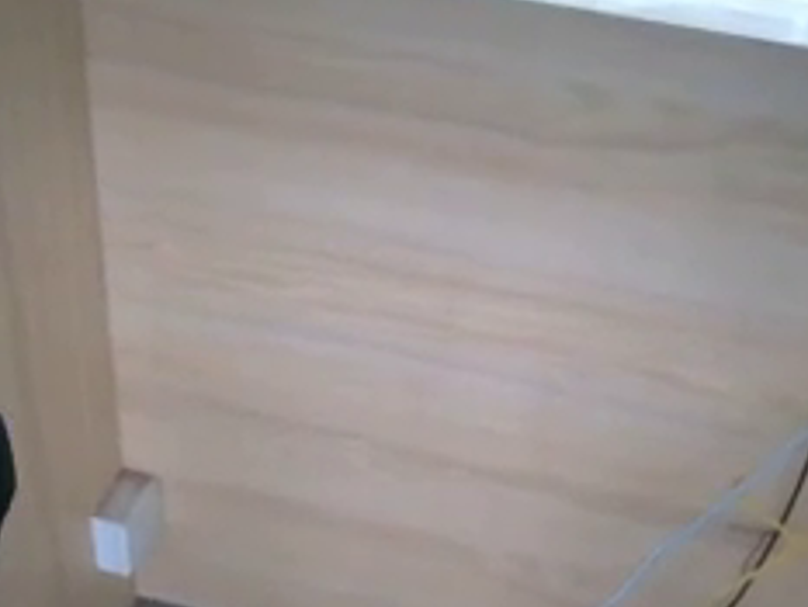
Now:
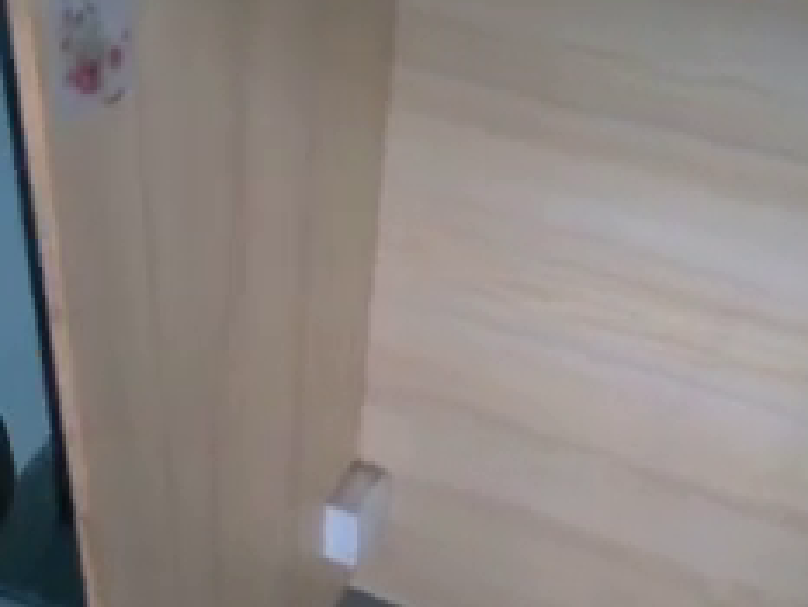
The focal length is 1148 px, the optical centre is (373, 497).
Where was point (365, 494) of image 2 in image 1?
[132, 502]
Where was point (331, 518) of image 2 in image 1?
[98, 531]
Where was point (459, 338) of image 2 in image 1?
[202, 335]
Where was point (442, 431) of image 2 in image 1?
[202, 431]
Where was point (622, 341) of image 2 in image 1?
[359, 324]
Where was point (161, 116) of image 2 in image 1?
out of view
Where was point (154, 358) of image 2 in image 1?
out of view
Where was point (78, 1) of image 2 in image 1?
out of view
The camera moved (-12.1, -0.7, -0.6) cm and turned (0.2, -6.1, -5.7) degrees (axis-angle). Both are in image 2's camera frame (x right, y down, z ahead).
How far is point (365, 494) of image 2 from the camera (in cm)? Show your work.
Same point in image 1: (132, 502)
Lens distortion: small
Corrected for the turn = (132, 502) rotated by (-0.2, 6.1, 5.7) degrees = (258, 488)
Parallax in x = 258 - 365 = -107 px
Pixels from centre = 258 - 373 = -115 px
Depth = (focal length · move right - pixels from centre · move ahead) / parallax = (1148 · (-12.1) - (-115) · (-0.6)) / (-107) = (-13890.8 - 69) / (-107) = -13959.8 / (-107) = 130.5 cm
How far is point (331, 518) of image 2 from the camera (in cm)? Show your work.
Same point in image 1: (98, 531)
Lens distortion: small
Corrected for the turn = (98, 531) rotated by (-0.2, 6.1, 5.7) degrees = (222, 513)
Parallax in x = 222 - 331 = -109 px
Pixels from centre = 222 - 373 = -151 px
Depth = (focal length · move right - pixels from centre · move ahead) / parallax = (1148 · (-12.1) - (-151) · (-0.6)) / (-109) = (-13890.8 - 90.6) / (-109) = -13981.4 / (-109) = 128.3 cm
